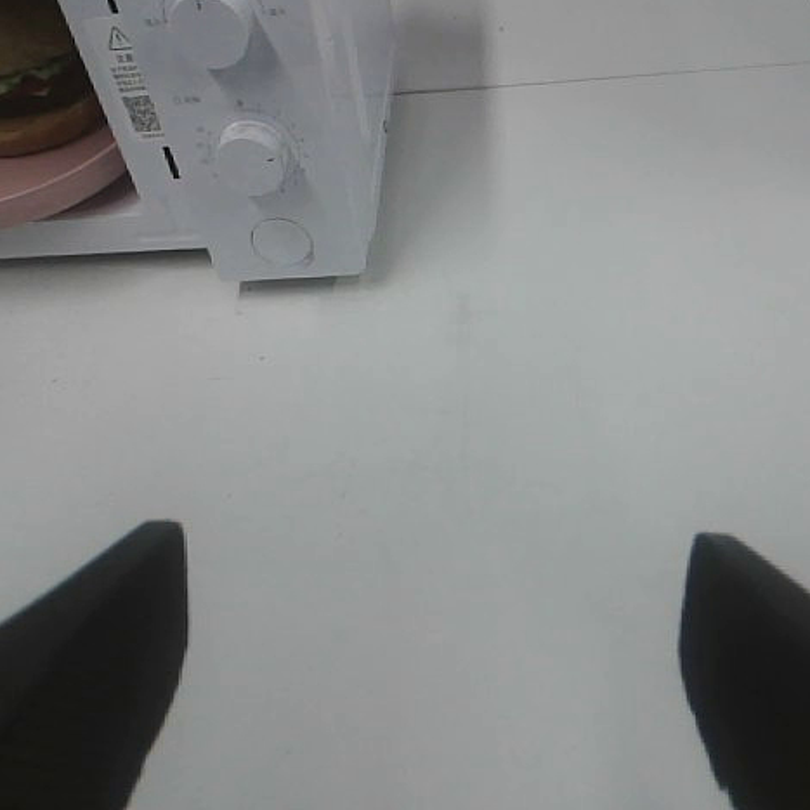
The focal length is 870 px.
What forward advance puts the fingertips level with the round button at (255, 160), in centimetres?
Looks like 35.7cm.
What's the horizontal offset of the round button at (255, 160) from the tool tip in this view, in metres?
0.090m to the left, more or less.
